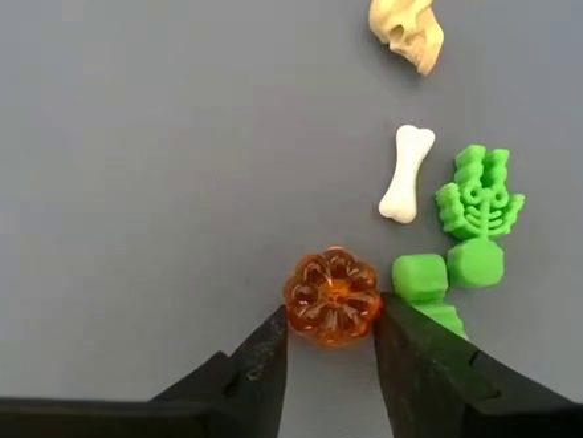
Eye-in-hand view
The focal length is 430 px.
Prompt: What's the minimum gripper opening that fits around the tiny orange pumpkin trinket? Answer in a sentence.
Response: A gripper closing on the tiny orange pumpkin trinket needs an opening of about 2.1 cm.

Prompt: distance camera the white bone
Answer in a sentence.
Response: As far as I can tell, the white bone is 10.7 cm from the camera.

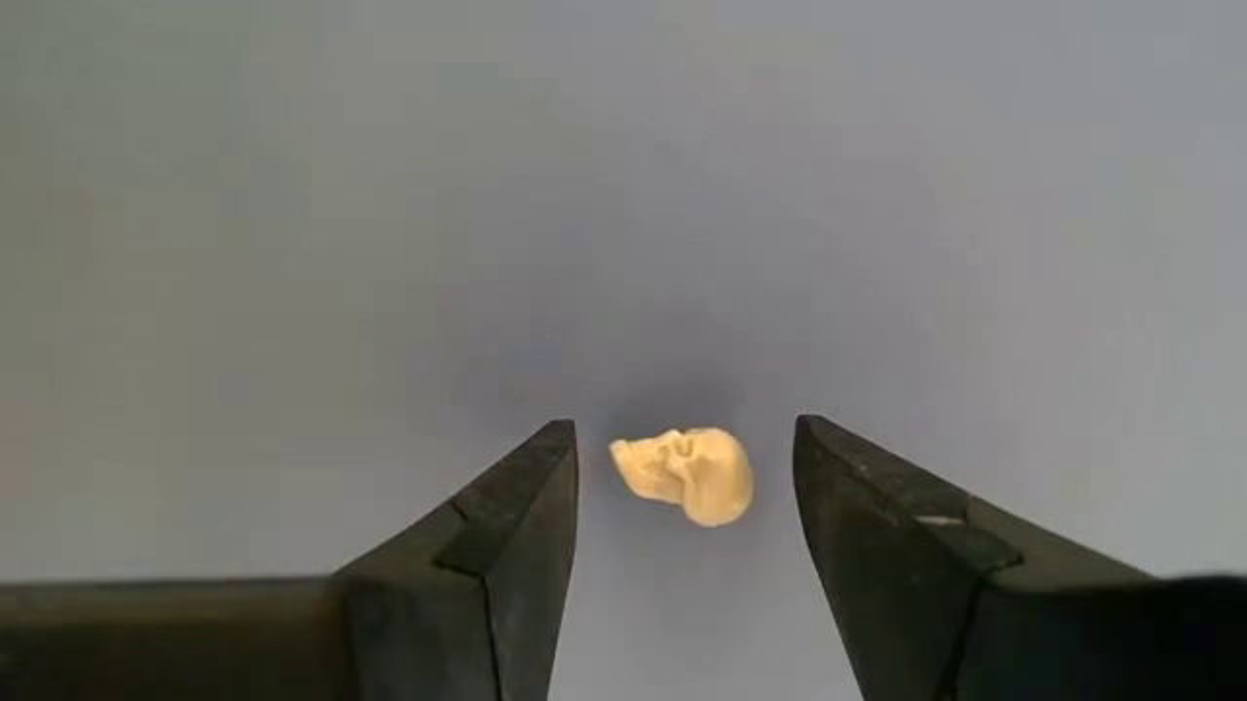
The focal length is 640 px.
Prompt: What's the minimum gripper opening that fits around the tiny cream plastic skull? Answer in a sentence.
Response: A gripper closing on the tiny cream plastic skull needs an opening of about 2.1 cm.

Prompt: distance camera the tiny cream plastic skull
Answer in a sentence.
Response: As far as I can tell, the tiny cream plastic skull is 10.7 cm from the camera.

